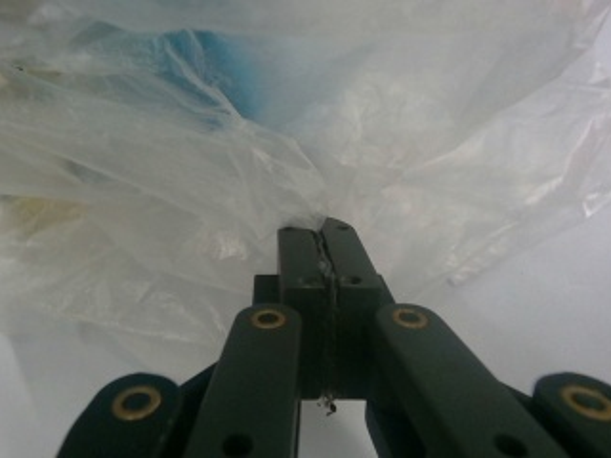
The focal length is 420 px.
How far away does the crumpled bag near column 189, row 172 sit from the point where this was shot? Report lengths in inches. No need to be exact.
That's 6 inches.
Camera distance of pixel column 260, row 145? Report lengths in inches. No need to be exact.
Maybe 6 inches.
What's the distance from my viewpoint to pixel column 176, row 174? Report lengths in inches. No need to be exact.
6 inches from the camera.
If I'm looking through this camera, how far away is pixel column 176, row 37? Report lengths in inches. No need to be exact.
The depth is 7 inches.
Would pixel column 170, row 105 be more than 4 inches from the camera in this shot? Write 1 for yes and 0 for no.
1
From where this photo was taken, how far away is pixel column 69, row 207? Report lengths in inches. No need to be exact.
Approximately 6 inches.
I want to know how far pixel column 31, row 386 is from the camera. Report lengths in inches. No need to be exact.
About 5 inches from the camera.
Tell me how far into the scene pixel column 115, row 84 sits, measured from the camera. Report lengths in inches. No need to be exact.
Roughly 7 inches.
